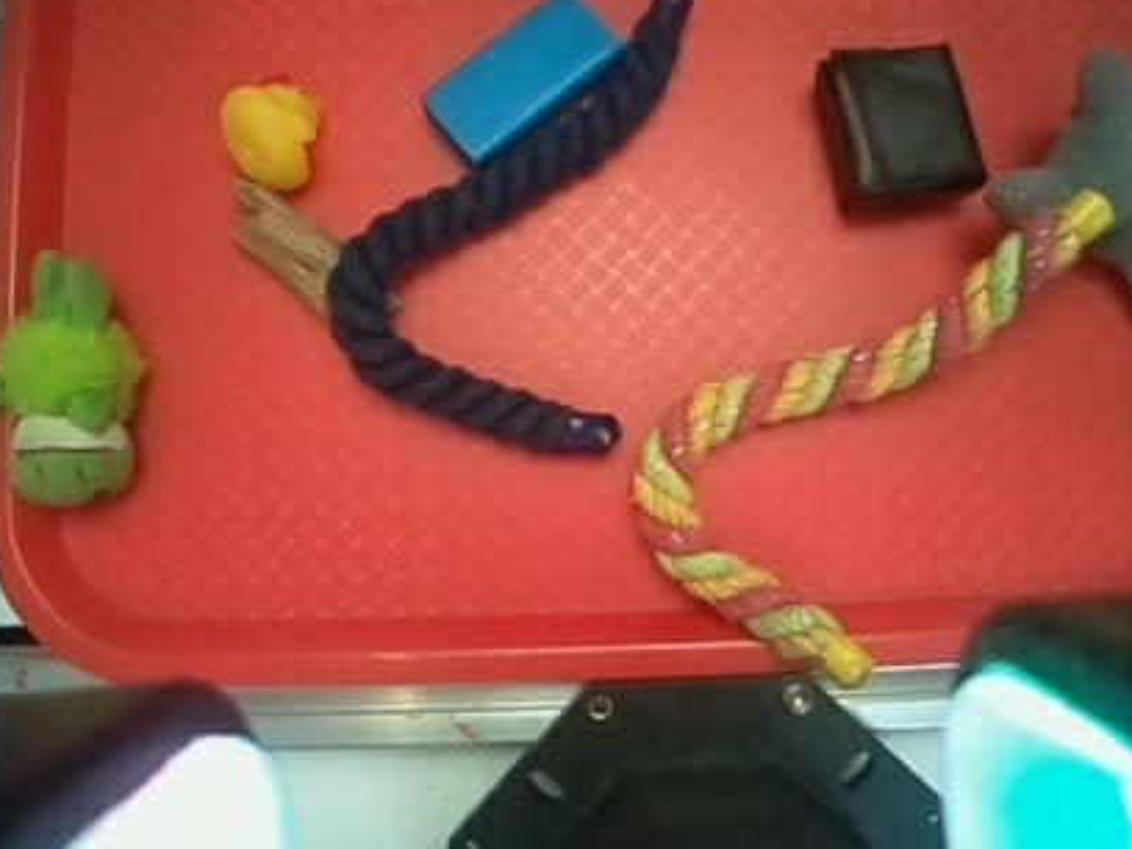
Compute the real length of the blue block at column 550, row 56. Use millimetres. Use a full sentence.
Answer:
In the real world, the longest dimension of the blue block at column 550, row 56 is about 65 mm.
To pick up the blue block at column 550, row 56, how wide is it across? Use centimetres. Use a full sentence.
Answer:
The estimated width of the blue block at column 550, row 56 is 3 cm.
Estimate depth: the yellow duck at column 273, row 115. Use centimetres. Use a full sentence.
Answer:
Along the camera's viewing axis, the yellow duck at column 273, row 115 is 30 cm out.
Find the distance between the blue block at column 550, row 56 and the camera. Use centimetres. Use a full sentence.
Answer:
From the viewpoint of this photo, the blue block at column 550, row 56 is 31 cm away.
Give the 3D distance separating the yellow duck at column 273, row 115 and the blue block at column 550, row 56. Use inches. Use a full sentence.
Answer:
The segment joining the yellow duck at column 273, row 115 and the blue block at column 550, row 56 has a length of 4 in.
